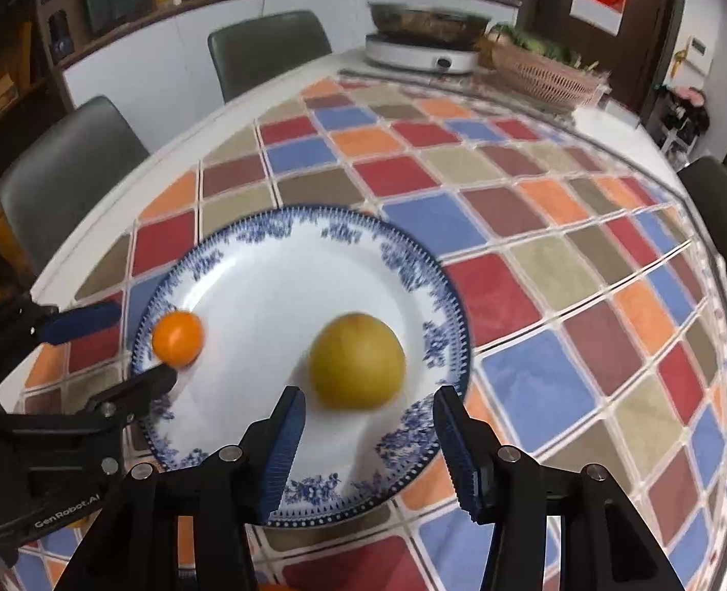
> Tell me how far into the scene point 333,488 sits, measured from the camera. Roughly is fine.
0.13 meters, roughly.
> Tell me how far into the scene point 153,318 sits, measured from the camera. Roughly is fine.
0.18 meters, roughly.
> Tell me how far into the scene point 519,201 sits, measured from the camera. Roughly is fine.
0.27 meters, roughly.
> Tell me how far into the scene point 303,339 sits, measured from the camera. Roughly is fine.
0.19 meters, roughly.
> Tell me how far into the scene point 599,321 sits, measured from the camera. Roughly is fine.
0.19 meters, roughly.
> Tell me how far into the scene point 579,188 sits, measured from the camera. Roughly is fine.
0.30 meters, roughly.
